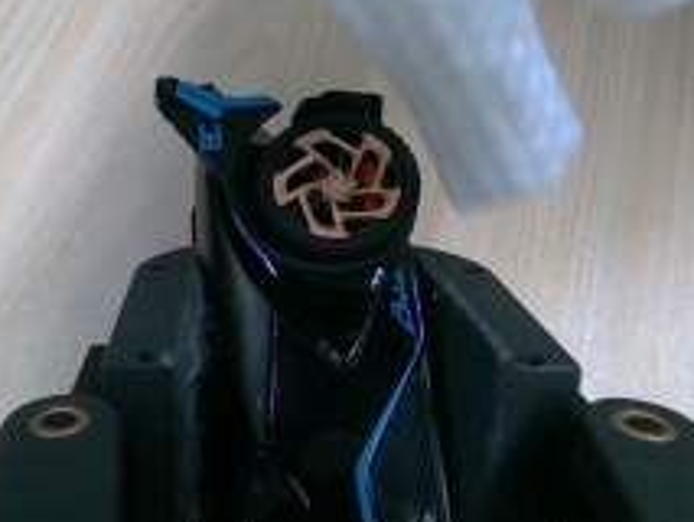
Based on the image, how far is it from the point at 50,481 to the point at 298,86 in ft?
0.473

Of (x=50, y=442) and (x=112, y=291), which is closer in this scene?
(x=50, y=442)

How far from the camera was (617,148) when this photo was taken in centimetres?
18.5

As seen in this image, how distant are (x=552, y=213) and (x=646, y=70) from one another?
54 mm

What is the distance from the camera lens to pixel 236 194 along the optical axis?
0.273ft

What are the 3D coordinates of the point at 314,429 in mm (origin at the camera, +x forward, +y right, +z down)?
(79, -4, 19)

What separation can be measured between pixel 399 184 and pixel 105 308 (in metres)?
0.097

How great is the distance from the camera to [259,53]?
0.625 ft

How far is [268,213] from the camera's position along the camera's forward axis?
0.081 m

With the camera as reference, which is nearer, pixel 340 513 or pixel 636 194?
pixel 340 513

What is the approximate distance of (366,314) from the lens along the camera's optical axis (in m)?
0.082

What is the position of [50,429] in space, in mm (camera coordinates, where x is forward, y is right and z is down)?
(67, -29, 17)

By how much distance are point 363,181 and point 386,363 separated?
2.1cm

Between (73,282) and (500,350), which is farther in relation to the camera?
(73,282)

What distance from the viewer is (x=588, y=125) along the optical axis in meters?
0.188

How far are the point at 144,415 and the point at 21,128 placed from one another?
0.425ft

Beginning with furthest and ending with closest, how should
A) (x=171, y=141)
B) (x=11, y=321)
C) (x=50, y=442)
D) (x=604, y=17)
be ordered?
(x=604, y=17) → (x=171, y=141) → (x=11, y=321) → (x=50, y=442)

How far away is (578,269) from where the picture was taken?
6.67 inches

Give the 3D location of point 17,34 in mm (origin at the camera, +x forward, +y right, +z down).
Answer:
(187, -92, -64)

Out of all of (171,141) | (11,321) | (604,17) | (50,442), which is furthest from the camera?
(604,17)

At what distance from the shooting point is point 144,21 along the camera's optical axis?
19.3 centimetres

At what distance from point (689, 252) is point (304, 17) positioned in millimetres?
113

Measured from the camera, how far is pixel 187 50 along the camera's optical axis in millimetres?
189
